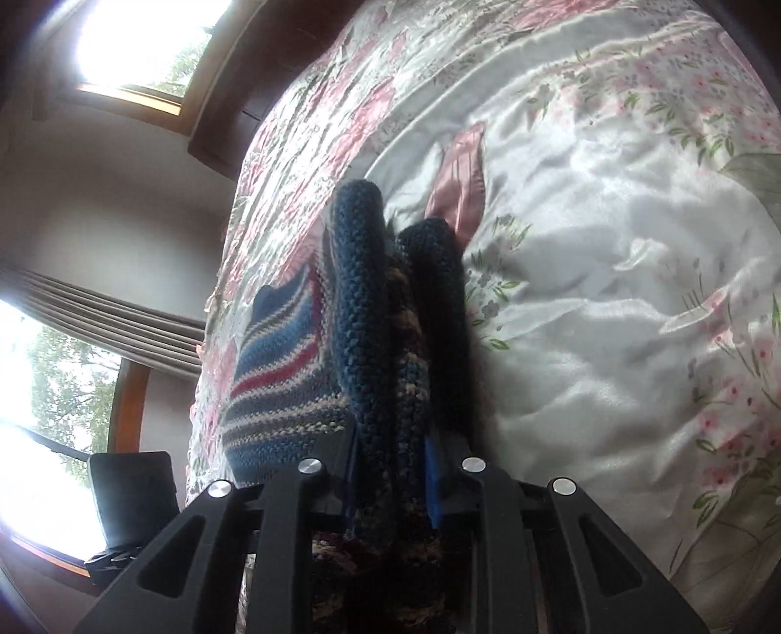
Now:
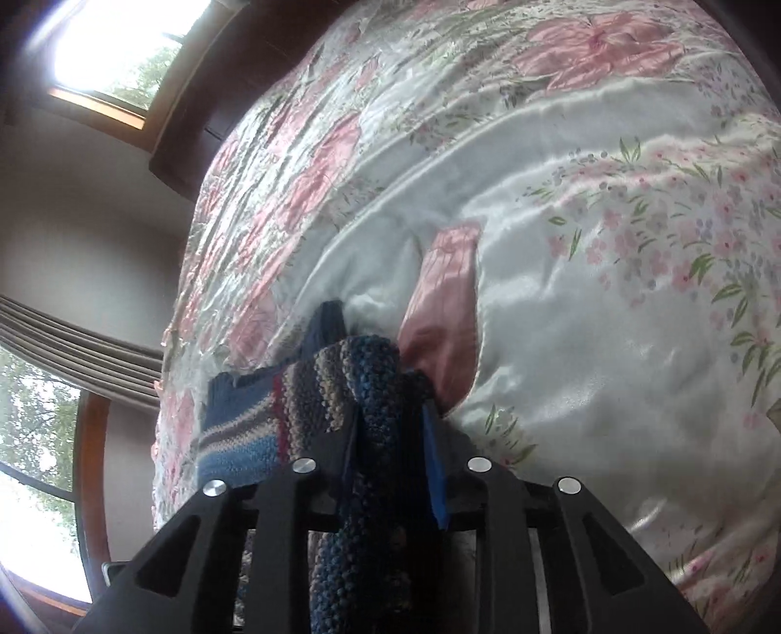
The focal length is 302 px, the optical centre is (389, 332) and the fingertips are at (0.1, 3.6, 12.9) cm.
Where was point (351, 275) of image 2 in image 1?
[390, 180]
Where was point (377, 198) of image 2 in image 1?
[409, 124]
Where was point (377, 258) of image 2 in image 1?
[410, 163]
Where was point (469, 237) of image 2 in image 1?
[477, 132]
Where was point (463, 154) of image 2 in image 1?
[471, 80]
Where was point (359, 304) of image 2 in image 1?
[395, 199]
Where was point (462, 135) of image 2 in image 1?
[471, 70]
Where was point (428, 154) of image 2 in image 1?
[447, 88]
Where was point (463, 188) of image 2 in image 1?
[471, 102]
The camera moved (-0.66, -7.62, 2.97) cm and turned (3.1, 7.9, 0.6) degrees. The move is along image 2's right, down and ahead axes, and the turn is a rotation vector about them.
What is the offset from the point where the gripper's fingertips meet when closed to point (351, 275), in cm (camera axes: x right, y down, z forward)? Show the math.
Same point in image 1: (390, 180)
Lens distortion: too large to triangulate
Depth by eye ≈ 20.8 cm
Right of the camera = (x - centre x) · depth / focal length = (351 - 389) · 20.8 / 302 = -2.6 cm
Down from the camera = (y - centre y) · depth / focal length = (275 - 332) · 20.8 / 302 = -3.9 cm
From the fingertips = (right, down, depth) - fingertips = (-2.6, -3.9, 20.8) - (0.1, 3.6, 12.9) = (-2.7, -7.5, 7.9) cm
Is that point where the fingertips would close? no
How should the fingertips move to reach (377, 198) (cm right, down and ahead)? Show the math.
Same point in image 1: (409, 124)
Lens distortion: too large to triangulate
Depth by eye ≈ 19.9 cm
Right of the camera ≈ -0.9 cm
Down from the camera ≈ -9.5 cm
From the fingertips = (right, down, depth) - fingertips = (-0.9, -9.5, 19.9) - (0.1, 3.6, 12.9) = (-1.0, -13.1, 7.0) cm
Is that point where the fingertips would close? no
